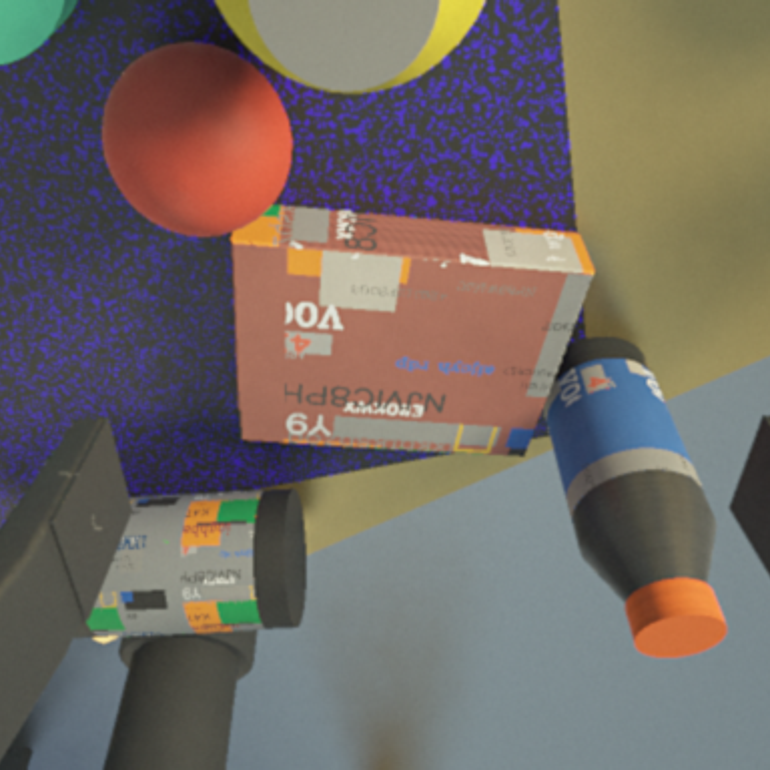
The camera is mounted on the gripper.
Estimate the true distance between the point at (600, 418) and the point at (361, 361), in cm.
9.7 centimetres

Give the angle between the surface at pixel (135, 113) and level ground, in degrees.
48 deg

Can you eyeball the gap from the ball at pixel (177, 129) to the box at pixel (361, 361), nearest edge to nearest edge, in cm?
0.8 centimetres

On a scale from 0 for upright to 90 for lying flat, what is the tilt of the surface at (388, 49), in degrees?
90 deg

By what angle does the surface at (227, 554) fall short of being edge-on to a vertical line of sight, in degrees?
29 deg

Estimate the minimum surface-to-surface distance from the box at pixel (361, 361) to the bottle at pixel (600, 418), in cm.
0.5 centimetres

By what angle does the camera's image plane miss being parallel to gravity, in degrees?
47 deg

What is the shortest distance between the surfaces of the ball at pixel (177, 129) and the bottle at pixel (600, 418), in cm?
14.8 centimetres

